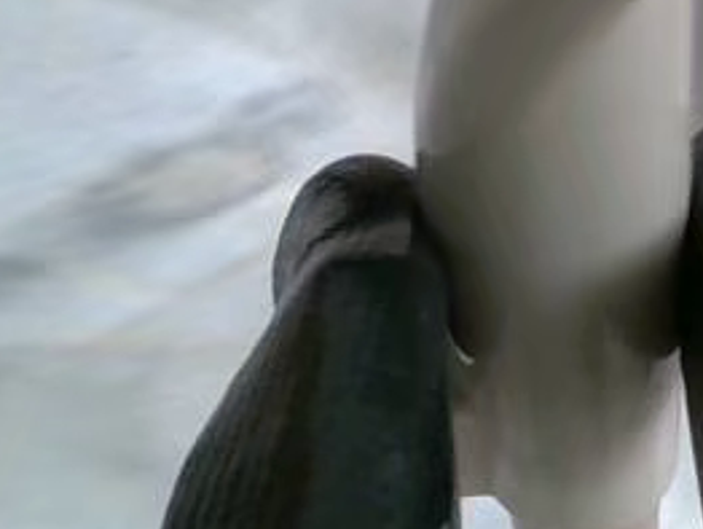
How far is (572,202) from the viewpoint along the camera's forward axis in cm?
7.7

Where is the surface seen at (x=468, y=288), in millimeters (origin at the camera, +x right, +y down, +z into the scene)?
(9, 2, 88)

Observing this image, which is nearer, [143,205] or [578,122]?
[578,122]

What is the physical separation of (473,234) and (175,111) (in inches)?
33.35

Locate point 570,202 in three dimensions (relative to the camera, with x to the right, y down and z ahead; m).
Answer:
(0.016, -0.004, 0.077)

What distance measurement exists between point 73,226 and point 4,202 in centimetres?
5.6

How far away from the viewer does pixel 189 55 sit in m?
0.93

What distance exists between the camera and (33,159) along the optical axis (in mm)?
861

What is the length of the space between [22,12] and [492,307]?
888 millimetres

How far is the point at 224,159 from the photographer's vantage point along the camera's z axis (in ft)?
2.95

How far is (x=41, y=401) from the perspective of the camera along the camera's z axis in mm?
828

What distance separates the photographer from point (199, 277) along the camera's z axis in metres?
0.86

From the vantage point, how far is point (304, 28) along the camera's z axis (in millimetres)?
976

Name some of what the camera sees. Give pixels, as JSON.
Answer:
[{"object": "pale curved handle", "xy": [602, 71]}]

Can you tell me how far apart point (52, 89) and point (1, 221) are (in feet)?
0.39

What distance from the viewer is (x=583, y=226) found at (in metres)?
0.08
